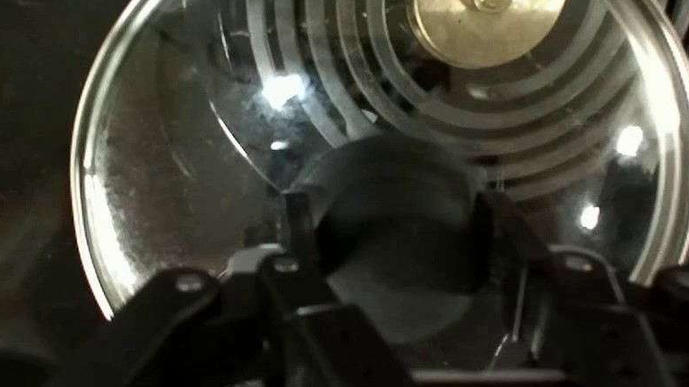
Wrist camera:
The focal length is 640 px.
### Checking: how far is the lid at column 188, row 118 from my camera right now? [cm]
26.9 cm.

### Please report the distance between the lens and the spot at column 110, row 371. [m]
0.092 m.

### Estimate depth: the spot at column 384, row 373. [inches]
3.5 in.

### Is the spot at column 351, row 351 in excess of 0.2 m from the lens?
No.

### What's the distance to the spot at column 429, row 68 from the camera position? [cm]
26.7 cm.

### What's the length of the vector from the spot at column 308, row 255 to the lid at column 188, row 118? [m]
0.155 m.

